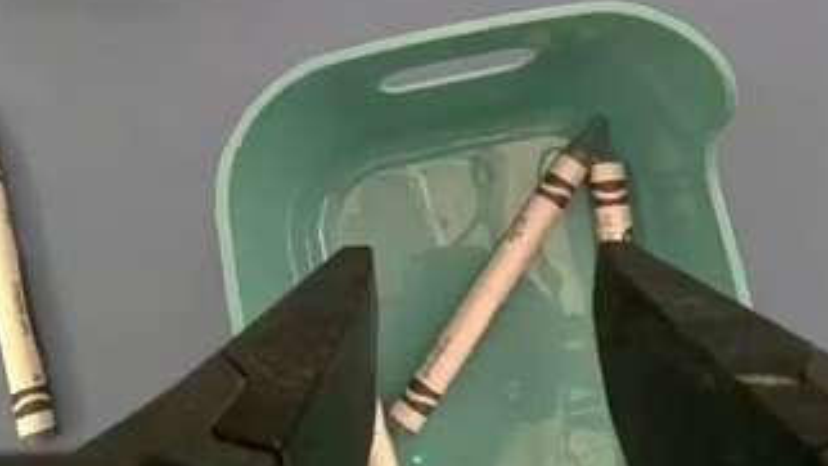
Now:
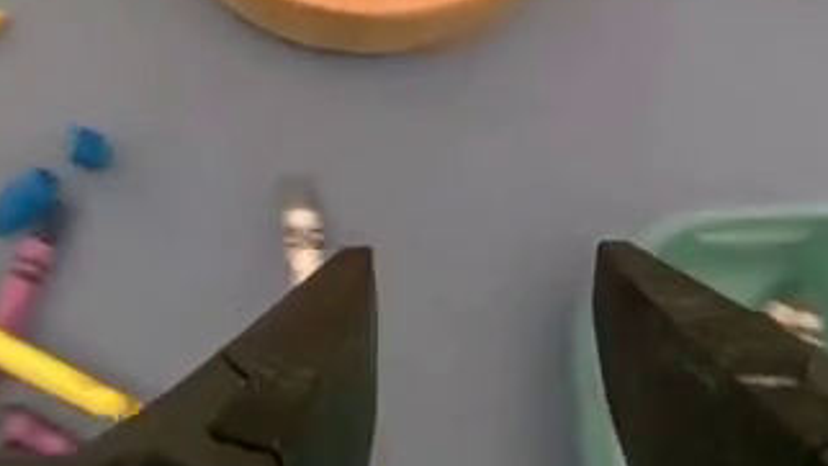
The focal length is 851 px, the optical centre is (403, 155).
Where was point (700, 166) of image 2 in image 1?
[455, 10]
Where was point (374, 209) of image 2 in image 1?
[62, 130]
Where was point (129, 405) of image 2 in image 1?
out of view
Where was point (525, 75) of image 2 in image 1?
out of view
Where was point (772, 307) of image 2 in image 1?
[556, 166]
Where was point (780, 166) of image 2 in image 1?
out of view
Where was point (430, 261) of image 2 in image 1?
[133, 178]
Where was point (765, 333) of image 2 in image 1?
on the gripper
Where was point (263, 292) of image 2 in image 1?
out of view
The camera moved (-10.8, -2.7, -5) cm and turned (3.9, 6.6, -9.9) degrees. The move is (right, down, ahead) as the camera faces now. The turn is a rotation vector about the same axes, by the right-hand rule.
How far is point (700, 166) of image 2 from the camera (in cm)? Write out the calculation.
Same point in image 1: (455, 10)
Lens distortion: small
Corrected for the turn = (455, 10) rotated by (-3.9, -6.6, 9.9) degrees = (376, 72)
Parallax in x = 376 - 700 = -324 px
Pixels from centre = 376 - 403 = -27 px
Depth = (focal length * move right - pixels from centre * move ahead) / parallax = (851 * (-10.8) - (-27) * (-5)) / (-324) = (-9190.8 - 135) / (-324) = -9325.8 / (-324) = 28.8 cm
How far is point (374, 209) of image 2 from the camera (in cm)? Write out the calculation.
Same point in image 1: (62, 130)
Lens distortion: small
Corrected for the turn = (62, 130) rotated by (-3.9, -6.6, 9.9) degrees = (-51, 118)
Parallax in x = -51 - 374 = -425 px
Pixels from centre = -51 - 403 = -454 px
Depth = (focal length * move right - pixels from centre * move ahead) / parallax = (851 * (-10.8) - (-454) * (-5)) / (-425) = (-9190.8 - 2270) / (-425) = -11460.8 / (-425) = 27.0 cm
